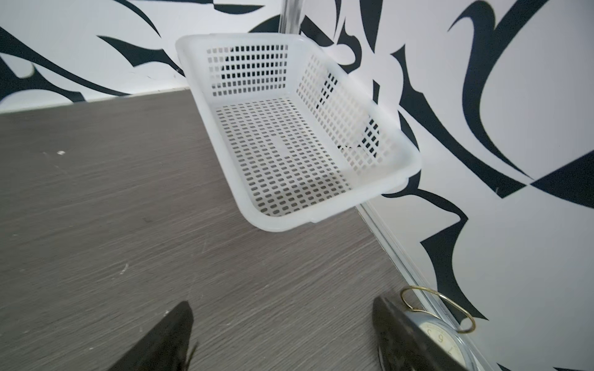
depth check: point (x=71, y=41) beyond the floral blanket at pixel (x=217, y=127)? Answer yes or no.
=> I can't tell, because I don't see any floral blanket.
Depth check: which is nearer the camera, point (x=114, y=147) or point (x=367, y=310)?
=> point (x=367, y=310)
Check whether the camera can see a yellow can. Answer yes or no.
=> no
